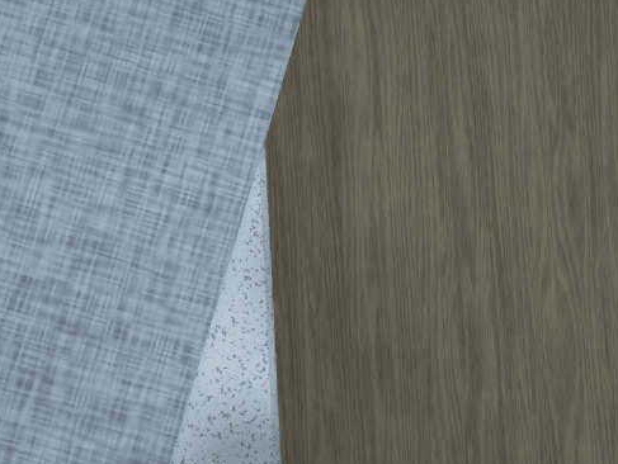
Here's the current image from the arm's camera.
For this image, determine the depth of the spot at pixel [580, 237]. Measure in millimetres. ~975 millimetres
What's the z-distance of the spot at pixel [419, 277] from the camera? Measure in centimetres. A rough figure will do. ~96 centimetres
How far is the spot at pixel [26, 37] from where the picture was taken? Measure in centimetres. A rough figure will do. ~19 centimetres
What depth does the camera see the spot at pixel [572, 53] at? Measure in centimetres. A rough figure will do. ~100 centimetres
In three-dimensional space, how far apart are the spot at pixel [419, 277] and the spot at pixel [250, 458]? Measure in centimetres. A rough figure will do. ~80 centimetres
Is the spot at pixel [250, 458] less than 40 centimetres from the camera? yes
